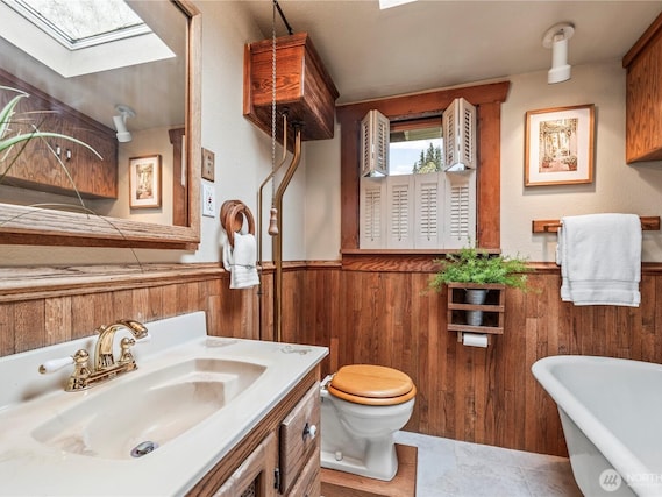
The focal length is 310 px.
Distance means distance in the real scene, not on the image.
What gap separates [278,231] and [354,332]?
1002 mm

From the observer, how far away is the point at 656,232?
1.60 meters

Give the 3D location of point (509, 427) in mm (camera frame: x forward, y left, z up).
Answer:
(1756, -1020, -1027)

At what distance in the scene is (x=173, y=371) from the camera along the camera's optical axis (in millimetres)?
822

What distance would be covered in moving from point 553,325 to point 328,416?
1338 millimetres

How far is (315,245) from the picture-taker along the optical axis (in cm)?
215

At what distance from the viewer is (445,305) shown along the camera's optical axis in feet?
6.15

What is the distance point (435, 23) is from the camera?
4.62 feet

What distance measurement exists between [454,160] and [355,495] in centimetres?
177

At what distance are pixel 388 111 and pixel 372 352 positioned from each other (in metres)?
1.57

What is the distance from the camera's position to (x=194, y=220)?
3.41 feet

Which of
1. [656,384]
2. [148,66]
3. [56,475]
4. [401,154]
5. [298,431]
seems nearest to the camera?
[56,475]

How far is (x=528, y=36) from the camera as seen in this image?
149 centimetres

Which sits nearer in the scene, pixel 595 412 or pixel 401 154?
pixel 595 412

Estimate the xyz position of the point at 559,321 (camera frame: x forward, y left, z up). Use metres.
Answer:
(1.71, -1.28, -0.41)

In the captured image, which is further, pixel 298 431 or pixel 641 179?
pixel 641 179

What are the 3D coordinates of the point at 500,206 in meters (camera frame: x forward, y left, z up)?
(1.82, -1.01, 0.25)

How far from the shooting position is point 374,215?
2.03 meters

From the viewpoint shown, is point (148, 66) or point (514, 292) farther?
point (514, 292)

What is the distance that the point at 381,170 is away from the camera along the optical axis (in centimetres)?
195

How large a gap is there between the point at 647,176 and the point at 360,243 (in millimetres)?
1584

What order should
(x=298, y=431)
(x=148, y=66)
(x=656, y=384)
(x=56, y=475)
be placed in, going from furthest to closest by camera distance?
(x=656, y=384), (x=148, y=66), (x=298, y=431), (x=56, y=475)

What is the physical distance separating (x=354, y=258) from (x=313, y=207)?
460mm
